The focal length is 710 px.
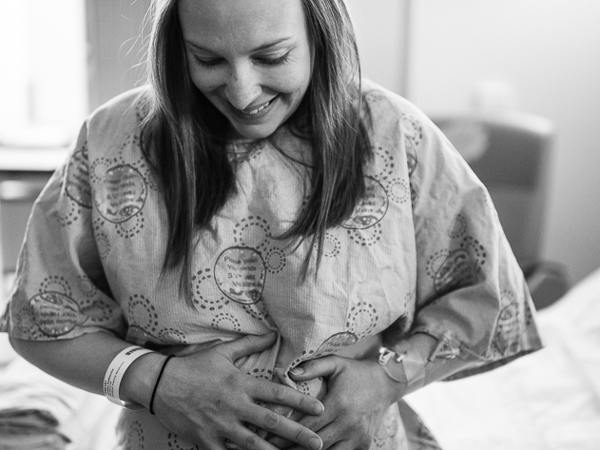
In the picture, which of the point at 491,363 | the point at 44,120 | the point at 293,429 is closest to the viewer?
the point at 293,429

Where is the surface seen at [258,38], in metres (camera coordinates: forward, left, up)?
(0.81, 0.05, 0.21)

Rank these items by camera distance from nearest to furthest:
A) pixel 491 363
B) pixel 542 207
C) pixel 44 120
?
pixel 491 363, pixel 542 207, pixel 44 120

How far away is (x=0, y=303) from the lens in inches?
114

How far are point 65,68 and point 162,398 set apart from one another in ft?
5.16

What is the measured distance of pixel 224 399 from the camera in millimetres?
895

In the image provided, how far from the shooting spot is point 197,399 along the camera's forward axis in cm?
90

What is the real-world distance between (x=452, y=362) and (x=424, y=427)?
14cm

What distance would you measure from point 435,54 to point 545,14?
39 cm

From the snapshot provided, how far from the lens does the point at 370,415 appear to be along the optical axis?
0.94m

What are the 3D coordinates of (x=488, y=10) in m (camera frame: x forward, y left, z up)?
(2.44, -0.65, 0.74)

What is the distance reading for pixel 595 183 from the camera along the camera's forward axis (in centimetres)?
253

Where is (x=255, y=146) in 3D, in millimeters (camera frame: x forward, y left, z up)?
(967, 61, 108)

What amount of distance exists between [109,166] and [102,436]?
24.3 inches

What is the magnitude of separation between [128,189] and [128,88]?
430mm

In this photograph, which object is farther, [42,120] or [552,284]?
[42,120]

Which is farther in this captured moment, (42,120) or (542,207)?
(42,120)

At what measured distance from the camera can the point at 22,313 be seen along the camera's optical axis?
3.19ft

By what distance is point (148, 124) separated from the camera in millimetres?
976

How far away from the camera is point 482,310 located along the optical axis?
0.96m

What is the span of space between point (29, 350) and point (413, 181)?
582mm

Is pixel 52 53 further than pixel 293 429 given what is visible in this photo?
Yes

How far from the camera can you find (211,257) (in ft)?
3.07
